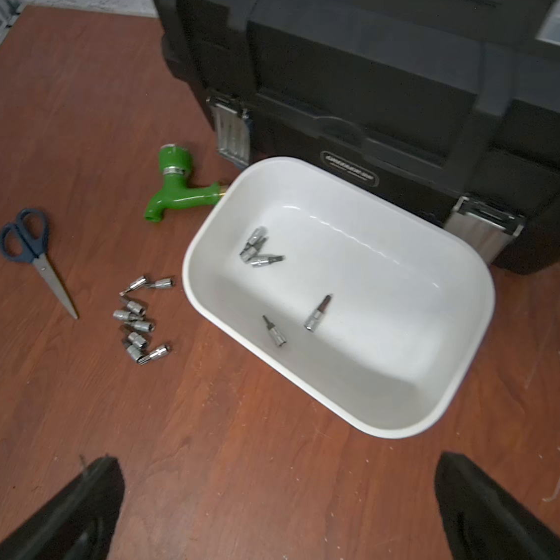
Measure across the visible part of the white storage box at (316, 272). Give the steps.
True span ≈ 24.5 cm
Endpoints: (216, 205), (466, 372)
Span in the image = sqrt((466 - 216)^2 + (372 - 205)^2) = 301 px
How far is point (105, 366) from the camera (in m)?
0.356
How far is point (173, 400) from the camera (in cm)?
33.5
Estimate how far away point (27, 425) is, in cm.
35.0
